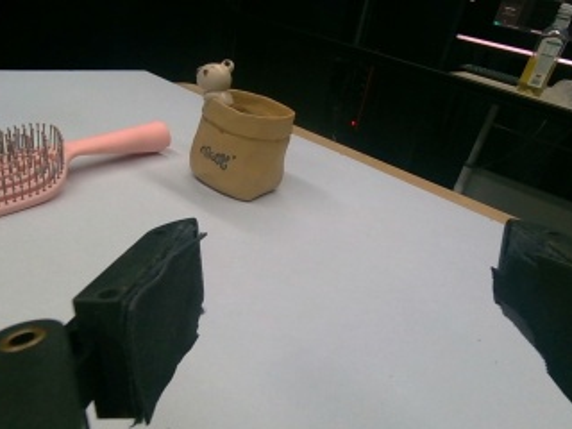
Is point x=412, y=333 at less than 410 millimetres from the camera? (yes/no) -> Yes.
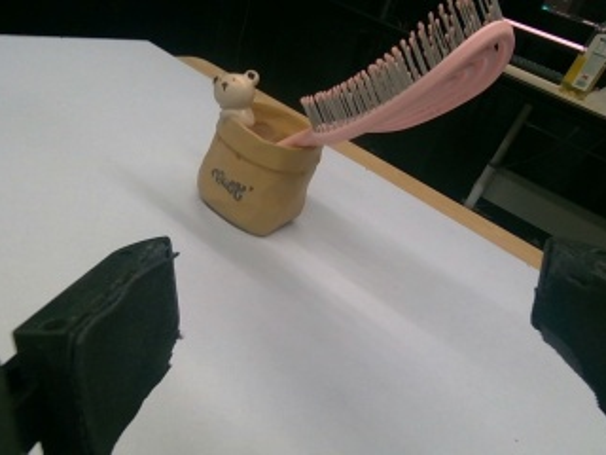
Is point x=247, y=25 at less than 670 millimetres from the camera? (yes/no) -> No.
